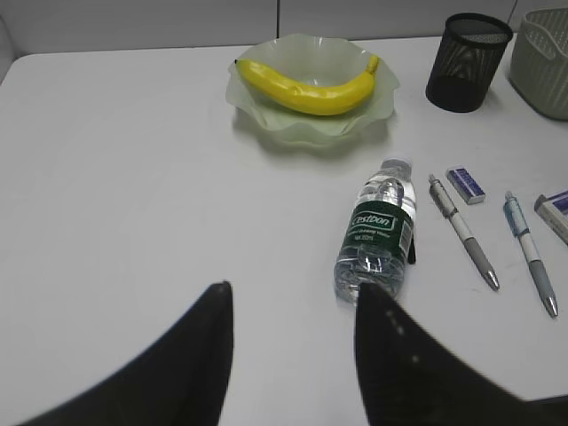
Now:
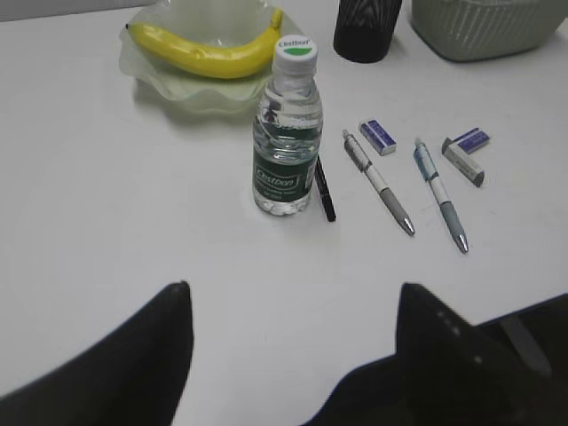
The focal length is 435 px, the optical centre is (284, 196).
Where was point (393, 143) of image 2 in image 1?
[482, 193]
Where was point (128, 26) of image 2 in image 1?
[236, 61]
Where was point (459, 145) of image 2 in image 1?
[554, 203]
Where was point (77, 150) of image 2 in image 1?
[178, 166]
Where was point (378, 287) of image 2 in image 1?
[455, 338]
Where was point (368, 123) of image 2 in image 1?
[457, 171]
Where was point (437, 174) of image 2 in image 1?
[528, 230]
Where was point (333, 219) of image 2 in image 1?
[412, 262]
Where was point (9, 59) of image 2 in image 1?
[129, 82]
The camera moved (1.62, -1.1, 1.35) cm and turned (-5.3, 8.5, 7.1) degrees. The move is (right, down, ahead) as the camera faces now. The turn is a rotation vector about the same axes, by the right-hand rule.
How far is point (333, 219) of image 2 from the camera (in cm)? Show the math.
In image 1: (412, 262)
Lens distortion: small
With the camera's turn undone = (412, 262) rotated by (5.3, -8.5, -7.1) degrees = (348, 208)
Disparity in x = 348 - 333 = 15 px
Pixels from centre = 348 - 284 = 64 px
Depth = (focal length * move right - pixels from centre * move ahead) / disparity = (435 * 1.62 - 64 * 1.35) / 15 = (704.7 - 86.4) / 15 = 618.3 / 15 = 41.2 cm
